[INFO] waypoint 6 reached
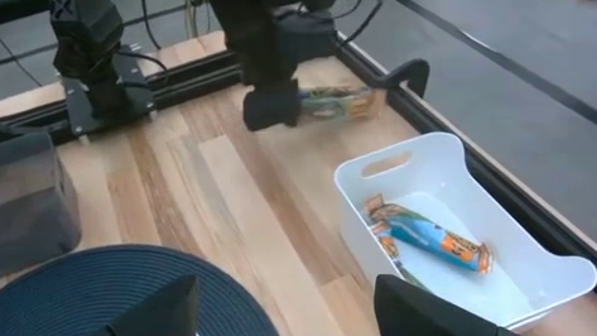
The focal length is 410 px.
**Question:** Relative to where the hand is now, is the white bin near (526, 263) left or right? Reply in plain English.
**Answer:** That's right.

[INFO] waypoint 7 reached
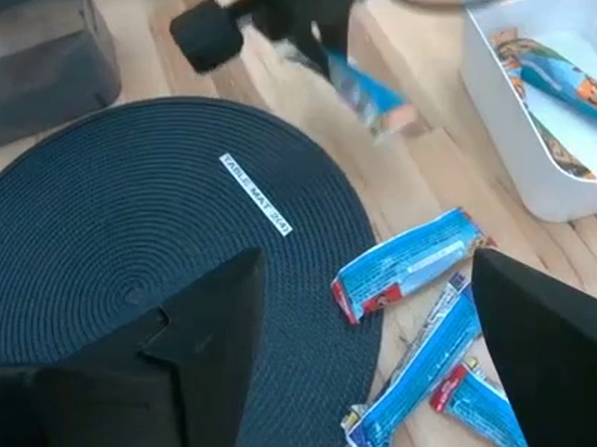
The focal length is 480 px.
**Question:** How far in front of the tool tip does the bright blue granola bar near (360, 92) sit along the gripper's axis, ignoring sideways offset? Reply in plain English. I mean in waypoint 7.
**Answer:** I'd say 26.1 centimeters.

